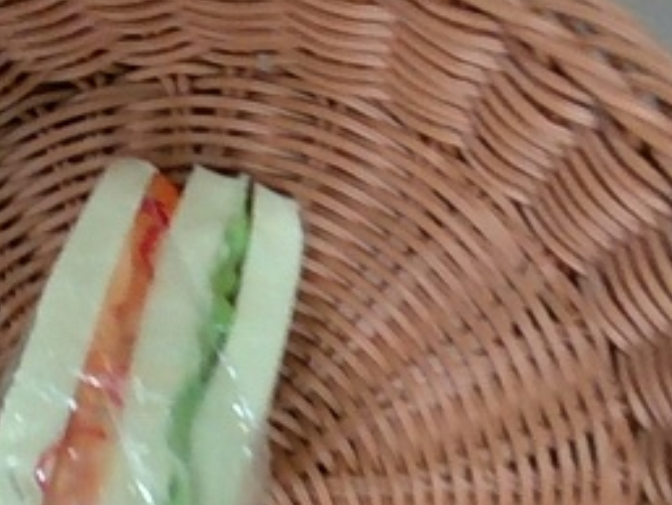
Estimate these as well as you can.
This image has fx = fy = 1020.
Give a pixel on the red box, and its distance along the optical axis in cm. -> No red box in view, so I can't say.
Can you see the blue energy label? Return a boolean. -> false
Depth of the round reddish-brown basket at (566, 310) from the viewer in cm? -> approx. 23.9 centimetres
